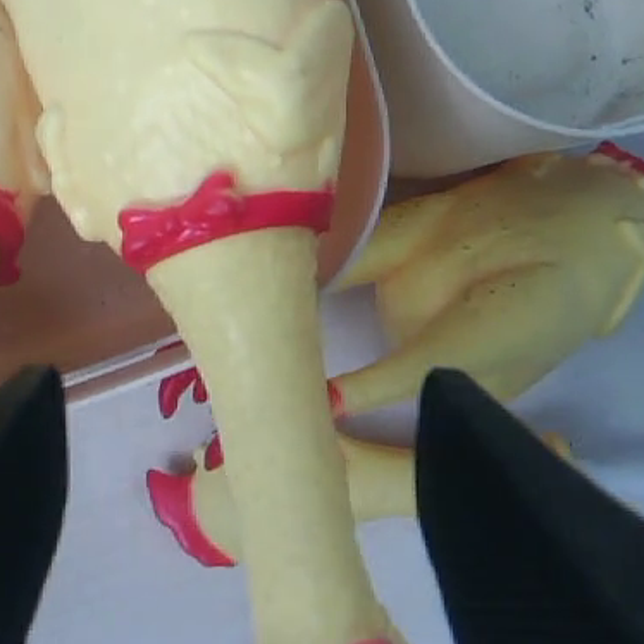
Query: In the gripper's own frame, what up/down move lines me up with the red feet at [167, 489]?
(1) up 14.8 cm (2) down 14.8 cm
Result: 2
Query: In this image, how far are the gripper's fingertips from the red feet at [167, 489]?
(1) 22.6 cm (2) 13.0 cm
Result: 1
